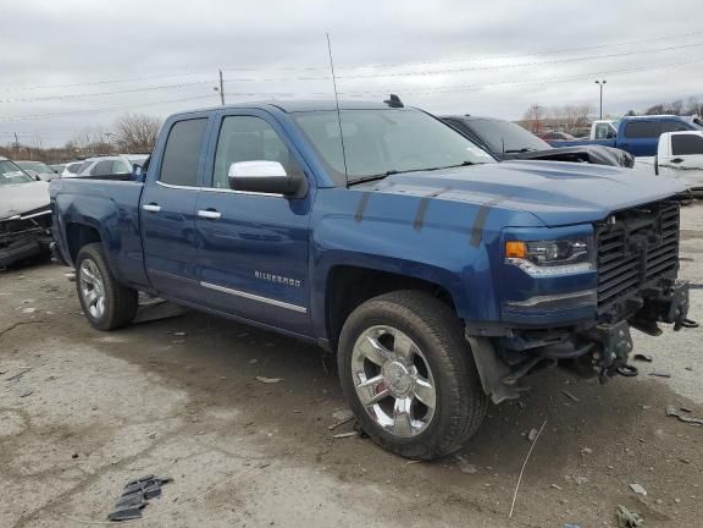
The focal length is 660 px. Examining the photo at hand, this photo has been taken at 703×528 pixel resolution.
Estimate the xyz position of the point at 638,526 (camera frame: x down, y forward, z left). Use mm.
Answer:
(1153, 2876, -1266)

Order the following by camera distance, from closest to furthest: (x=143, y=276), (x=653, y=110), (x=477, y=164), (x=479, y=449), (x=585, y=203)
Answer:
1. (x=585, y=203)
2. (x=479, y=449)
3. (x=477, y=164)
4. (x=143, y=276)
5. (x=653, y=110)

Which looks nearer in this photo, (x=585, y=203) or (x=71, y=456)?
(x=585, y=203)

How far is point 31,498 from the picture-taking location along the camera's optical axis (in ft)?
11.1

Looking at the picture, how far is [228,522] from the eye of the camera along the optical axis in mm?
3058

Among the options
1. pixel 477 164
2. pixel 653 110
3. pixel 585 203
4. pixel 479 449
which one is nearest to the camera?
pixel 585 203

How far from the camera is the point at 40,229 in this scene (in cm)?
1019

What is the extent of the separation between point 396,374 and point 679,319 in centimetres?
172

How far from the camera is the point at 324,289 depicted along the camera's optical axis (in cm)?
376

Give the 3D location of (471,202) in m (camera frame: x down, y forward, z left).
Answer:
(-0.30, 3.15, -0.58)

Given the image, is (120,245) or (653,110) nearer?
(120,245)

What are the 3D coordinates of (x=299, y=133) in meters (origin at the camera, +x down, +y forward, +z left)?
(-0.80, 4.05, 0.32)

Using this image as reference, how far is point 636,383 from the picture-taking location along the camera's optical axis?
14.4 ft

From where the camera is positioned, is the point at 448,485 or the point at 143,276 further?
the point at 143,276

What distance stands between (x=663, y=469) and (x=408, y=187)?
6.44 feet

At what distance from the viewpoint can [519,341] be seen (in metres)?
3.06

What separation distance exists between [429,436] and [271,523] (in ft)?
2.92

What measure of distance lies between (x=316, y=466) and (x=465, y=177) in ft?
5.85

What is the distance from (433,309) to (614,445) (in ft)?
4.30

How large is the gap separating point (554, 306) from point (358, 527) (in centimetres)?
134

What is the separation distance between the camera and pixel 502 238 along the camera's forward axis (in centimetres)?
295

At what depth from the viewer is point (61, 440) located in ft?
13.2

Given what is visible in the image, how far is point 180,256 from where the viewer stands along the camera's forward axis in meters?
4.87
